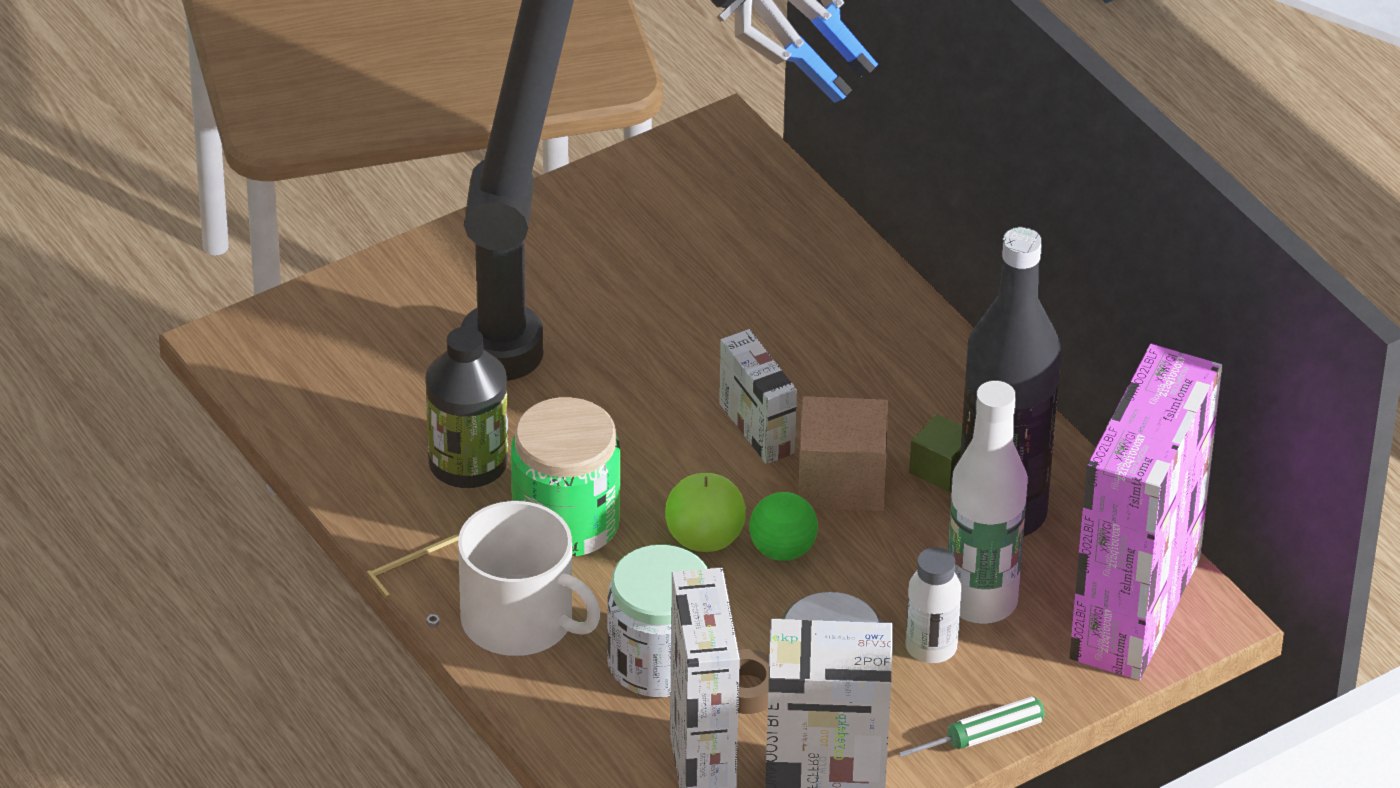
(1) Is the camera more than 360 centimetres away from the spot at <1054, 777>? Return a boolean.
Solution: True
(2) How far does the camera sit from the bottle at <466, 412>? Tell me briefly.
Solution: Its depth is about 421 centimetres.
(3) Where along the depth axis is the screwdriver at <989, 725>, counting from the camera? Tell me briefly.
Solution: It's roughly 406 centimetres from the lens.
(4) Tell me how far into the scene the spot at <560, 573> sits, measured from the camera. Tell me briefly.
Solution: About 410 centimetres.
(5) Estimate how far from the lens the jar at <570, 468> is. Tell me briefly.
Solution: The camera is 414 centimetres from the jar at <570, 468>.
(6) Say the depth of the spot at <1039, 781>. Tell me briefly.
Solution: 480 centimetres.
(7) Which sits in front relative to the camera, the box at <828, 704> or the spot at <491, 51>? Tell me briefly.
Solution: The nearer one is the box at <828, 704>.
(8) distance camera the spot at <875, 750>
Tell me briefly.
Solution: It's roughly 395 centimetres from the lens.
